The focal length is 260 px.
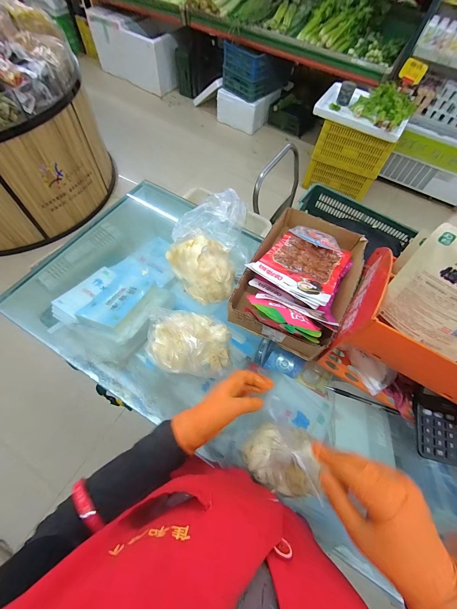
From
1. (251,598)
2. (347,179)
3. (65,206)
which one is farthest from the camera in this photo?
(347,179)

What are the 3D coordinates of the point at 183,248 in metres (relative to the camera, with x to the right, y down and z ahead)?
(-0.110, -0.136, 0.635)

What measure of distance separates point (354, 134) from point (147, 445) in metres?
2.268

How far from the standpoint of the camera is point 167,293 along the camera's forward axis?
2.537 feet

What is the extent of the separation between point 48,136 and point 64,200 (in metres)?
0.375

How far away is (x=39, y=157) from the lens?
4.813 feet

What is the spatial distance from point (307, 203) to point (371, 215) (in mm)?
316

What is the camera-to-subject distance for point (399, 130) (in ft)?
5.657

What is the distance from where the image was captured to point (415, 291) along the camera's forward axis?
1.205 feet

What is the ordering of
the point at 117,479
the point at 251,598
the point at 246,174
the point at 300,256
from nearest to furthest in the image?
the point at 251,598
the point at 117,479
the point at 300,256
the point at 246,174

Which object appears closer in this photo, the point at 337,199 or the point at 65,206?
the point at 337,199

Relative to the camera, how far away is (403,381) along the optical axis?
0.523m

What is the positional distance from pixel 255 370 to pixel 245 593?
483 mm

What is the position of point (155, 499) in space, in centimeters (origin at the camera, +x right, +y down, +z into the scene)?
(-7.5, 19.9, 26.4)

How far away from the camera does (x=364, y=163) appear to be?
1959mm

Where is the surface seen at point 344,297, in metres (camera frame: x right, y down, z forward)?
(0.268, -0.015, 0.598)

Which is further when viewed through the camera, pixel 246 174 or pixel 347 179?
pixel 246 174

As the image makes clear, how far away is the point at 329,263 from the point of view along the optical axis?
2.039 feet

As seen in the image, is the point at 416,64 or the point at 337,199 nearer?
the point at 337,199

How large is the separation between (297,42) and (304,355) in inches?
103.38

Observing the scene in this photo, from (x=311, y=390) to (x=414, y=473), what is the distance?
300 mm

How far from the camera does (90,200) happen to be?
1807 mm

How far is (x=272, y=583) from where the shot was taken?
0.217 m
